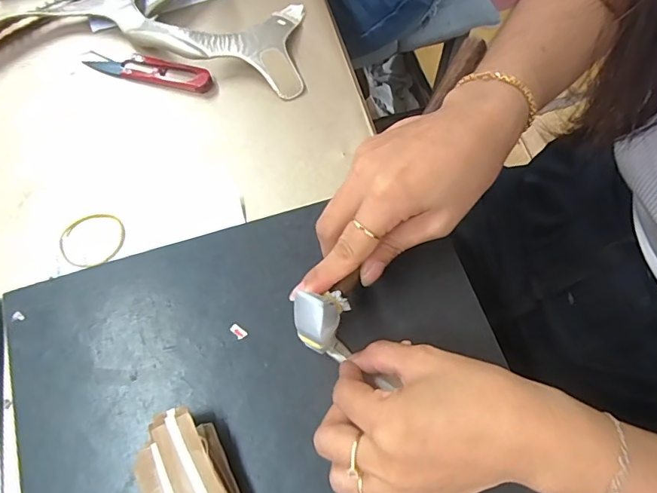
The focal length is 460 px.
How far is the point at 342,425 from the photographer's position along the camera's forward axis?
0.25m

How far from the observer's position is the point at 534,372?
403 mm

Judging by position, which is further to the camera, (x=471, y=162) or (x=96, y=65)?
(x=96, y=65)

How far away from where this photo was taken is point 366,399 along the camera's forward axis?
23.5cm

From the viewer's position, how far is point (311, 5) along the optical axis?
1.477 feet

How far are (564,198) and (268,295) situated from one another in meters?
0.27

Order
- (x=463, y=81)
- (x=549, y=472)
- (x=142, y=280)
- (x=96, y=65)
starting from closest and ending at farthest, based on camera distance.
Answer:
(x=549, y=472) < (x=463, y=81) < (x=142, y=280) < (x=96, y=65)

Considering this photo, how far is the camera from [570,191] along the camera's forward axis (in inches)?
15.64

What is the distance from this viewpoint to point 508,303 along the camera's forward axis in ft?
1.50

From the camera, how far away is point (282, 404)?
0.972 ft

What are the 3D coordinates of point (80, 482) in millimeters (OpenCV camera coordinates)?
(-146, 139, 283)

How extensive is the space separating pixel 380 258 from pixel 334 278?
32 mm

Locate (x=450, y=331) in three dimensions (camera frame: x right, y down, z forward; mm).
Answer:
(83, 57, 308)

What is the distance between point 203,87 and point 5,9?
216mm

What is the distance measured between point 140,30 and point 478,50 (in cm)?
29.1

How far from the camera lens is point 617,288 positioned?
35.0 cm

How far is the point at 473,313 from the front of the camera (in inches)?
12.15

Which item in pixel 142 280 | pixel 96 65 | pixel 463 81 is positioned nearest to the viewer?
pixel 463 81

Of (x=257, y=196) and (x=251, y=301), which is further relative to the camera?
(x=257, y=196)

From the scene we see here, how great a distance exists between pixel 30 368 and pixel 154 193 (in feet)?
0.49

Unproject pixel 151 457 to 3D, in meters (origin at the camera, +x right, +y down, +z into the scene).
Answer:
(-0.099, 0.119, 0.267)

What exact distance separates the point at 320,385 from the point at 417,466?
0.09 metres

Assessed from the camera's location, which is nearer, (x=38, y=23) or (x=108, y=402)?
(x=108, y=402)
